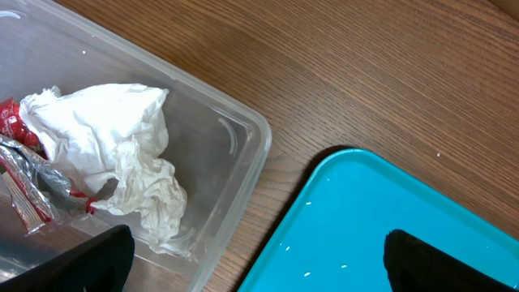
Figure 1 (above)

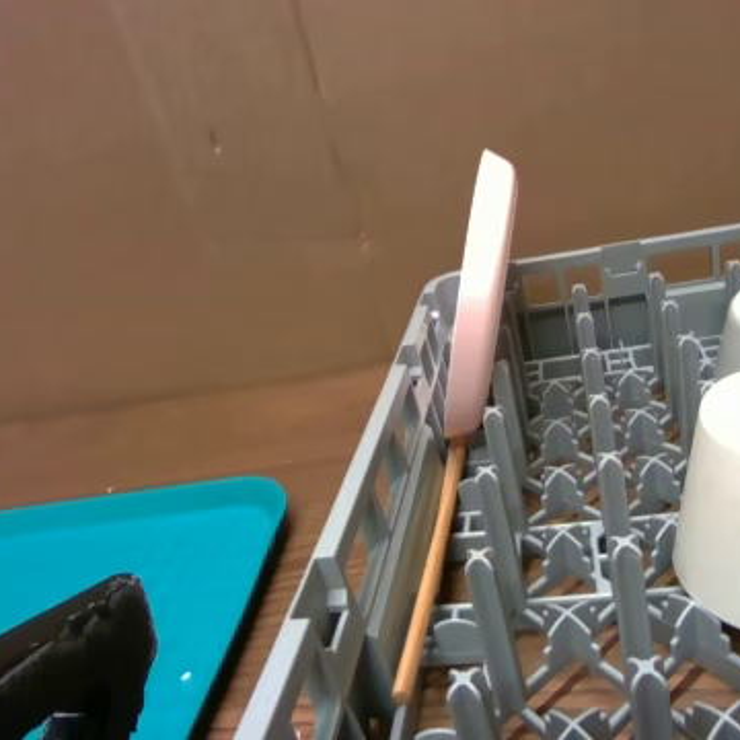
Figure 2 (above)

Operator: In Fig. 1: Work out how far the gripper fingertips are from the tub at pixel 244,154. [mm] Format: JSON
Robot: {"estimate_mm": 186}
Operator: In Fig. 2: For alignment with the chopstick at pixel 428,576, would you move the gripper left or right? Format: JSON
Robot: {"estimate": "left"}
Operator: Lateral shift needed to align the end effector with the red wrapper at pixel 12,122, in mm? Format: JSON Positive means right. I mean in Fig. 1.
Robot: {"right_mm": -218}
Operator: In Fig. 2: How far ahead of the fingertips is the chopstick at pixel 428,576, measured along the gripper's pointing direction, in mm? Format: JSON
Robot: {"estimate_mm": 174}
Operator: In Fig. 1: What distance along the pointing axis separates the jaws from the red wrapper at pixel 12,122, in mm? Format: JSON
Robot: {"estimate_mm": 144}
